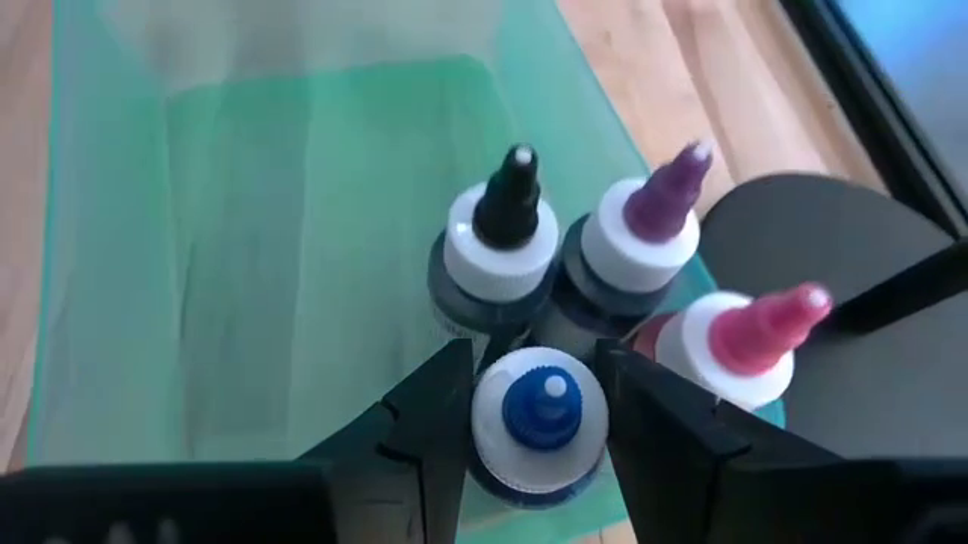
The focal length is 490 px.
### Suppose the lens faces north horizontally: is the green tray at 227,227 more to the east or west of the image centre?
West

### Assuming x increases rightward, does the green tray at 227,227 have a smaller x-coordinate than the image's centre pixel?
Yes

